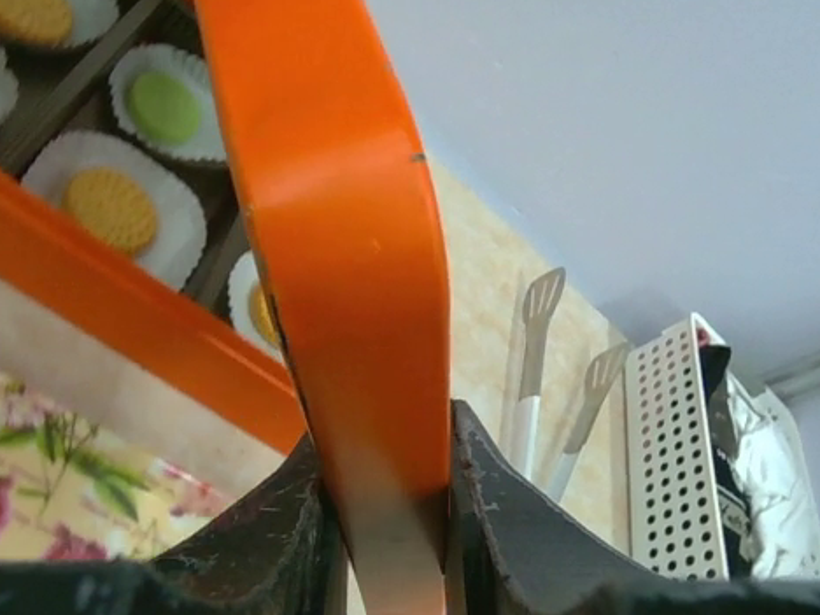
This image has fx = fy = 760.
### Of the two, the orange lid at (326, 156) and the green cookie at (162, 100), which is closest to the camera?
The orange lid.

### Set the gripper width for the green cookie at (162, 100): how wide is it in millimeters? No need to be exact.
About 44 millimeters.

